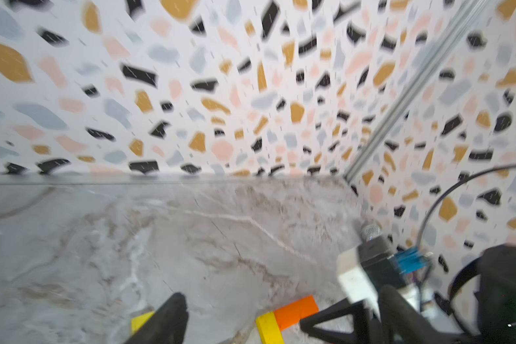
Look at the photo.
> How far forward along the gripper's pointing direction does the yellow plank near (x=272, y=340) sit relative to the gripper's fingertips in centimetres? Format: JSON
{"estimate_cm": 13.3}
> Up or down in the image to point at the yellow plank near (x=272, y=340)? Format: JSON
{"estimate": "down"}
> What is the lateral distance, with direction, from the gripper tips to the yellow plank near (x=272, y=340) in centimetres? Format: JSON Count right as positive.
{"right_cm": -0.2}
